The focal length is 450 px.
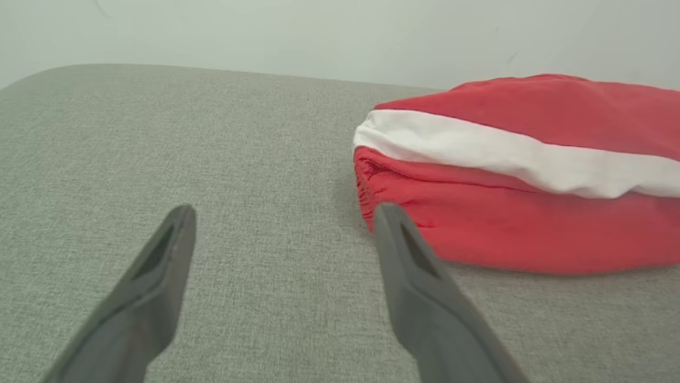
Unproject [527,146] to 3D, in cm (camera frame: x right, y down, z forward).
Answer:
(10.1, -2.4, 25.9)

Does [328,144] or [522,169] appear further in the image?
[328,144]

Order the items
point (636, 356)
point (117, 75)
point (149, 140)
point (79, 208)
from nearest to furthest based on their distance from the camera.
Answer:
point (636, 356), point (79, 208), point (149, 140), point (117, 75)

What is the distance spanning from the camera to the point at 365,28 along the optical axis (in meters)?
0.624

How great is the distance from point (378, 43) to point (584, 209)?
0.442 metres

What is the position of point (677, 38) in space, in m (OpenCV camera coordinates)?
(0.453, -0.206, 0.655)

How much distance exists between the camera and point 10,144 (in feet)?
0.993

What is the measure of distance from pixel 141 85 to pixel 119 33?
10.10 inches

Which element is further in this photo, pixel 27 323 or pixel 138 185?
pixel 138 185

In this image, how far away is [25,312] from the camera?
0.631 feet

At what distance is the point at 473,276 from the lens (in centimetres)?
24.6

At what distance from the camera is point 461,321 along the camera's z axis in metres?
0.077

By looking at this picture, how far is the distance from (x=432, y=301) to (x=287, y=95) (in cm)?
36.3

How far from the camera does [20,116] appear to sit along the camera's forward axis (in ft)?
1.127

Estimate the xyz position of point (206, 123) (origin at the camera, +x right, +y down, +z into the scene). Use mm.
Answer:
(-107, -54, 348)

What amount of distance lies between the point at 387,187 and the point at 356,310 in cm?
6.4

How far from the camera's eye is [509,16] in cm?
62.9

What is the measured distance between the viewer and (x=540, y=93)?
273 millimetres

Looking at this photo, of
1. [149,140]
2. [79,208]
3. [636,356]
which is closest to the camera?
[636,356]

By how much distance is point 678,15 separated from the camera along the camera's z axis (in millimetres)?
639

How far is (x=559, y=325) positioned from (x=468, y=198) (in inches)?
2.97

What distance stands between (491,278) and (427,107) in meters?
0.097

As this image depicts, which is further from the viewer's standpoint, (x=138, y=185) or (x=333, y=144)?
(x=333, y=144)
